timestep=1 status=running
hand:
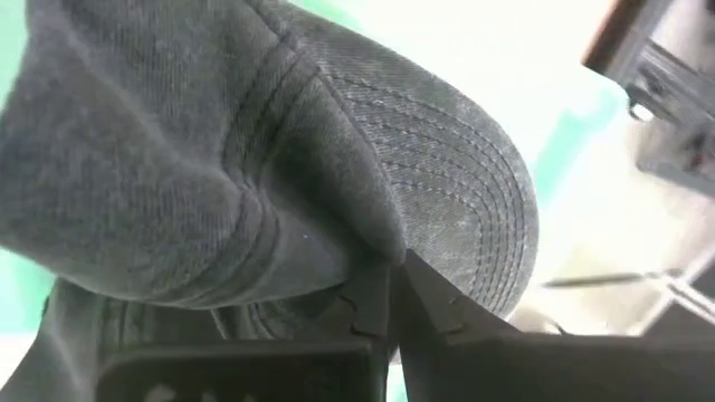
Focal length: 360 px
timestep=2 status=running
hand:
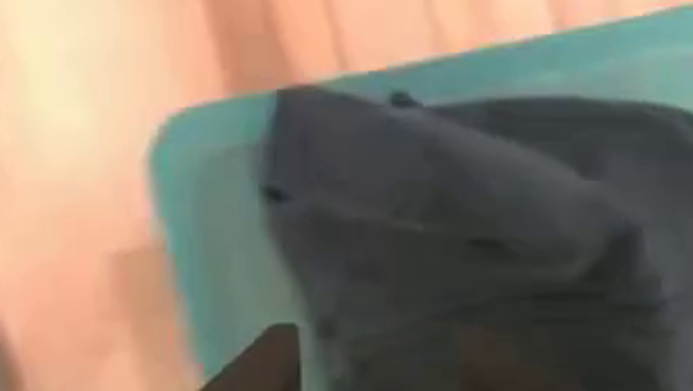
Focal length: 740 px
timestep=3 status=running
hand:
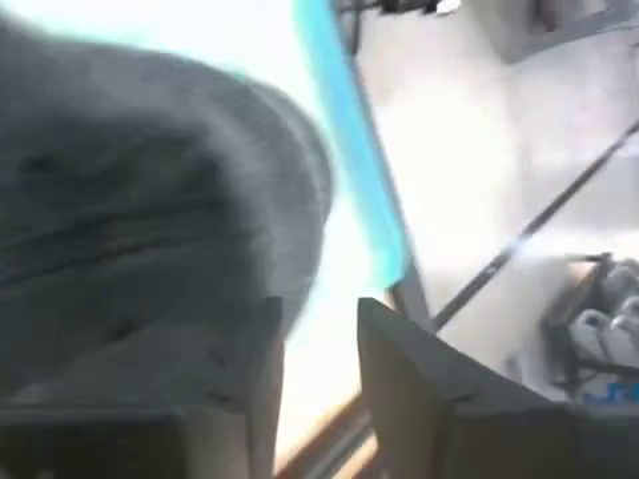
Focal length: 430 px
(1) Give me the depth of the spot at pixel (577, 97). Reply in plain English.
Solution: Around 305.1 cm.
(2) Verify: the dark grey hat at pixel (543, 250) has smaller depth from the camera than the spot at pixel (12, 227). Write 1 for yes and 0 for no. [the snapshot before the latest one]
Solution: 1
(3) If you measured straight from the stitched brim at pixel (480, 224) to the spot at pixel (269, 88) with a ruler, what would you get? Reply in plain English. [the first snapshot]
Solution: Straight line: 8.6 cm.
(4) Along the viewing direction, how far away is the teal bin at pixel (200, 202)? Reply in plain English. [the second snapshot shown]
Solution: 26.4 cm or so.
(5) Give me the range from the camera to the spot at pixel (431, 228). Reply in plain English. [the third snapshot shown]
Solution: That's 192.4 cm.
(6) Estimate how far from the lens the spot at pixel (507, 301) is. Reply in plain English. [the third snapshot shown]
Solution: About 235.7 cm.
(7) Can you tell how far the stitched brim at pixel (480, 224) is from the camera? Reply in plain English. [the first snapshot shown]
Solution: 13.0 cm.
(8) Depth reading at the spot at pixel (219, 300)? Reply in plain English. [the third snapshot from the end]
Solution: The depth is 8.8 cm.
